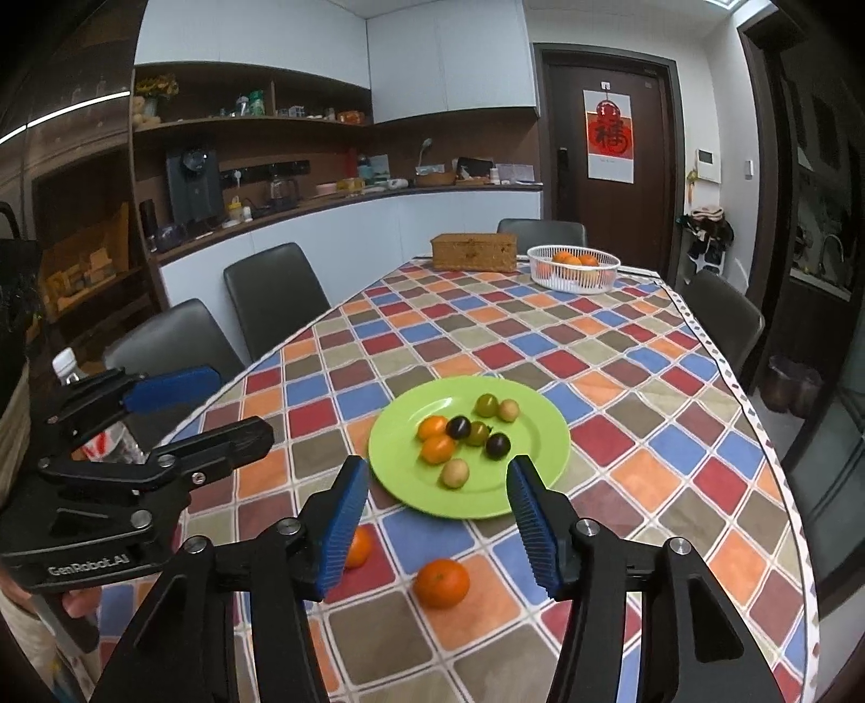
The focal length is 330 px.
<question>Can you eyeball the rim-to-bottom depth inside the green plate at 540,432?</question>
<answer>16 mm.</answer>
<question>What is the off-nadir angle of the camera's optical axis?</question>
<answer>61°.</answer>
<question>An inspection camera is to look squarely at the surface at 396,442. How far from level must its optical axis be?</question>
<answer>71°.</answer>
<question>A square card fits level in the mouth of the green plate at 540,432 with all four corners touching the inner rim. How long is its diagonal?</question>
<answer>193 mm.</answer>
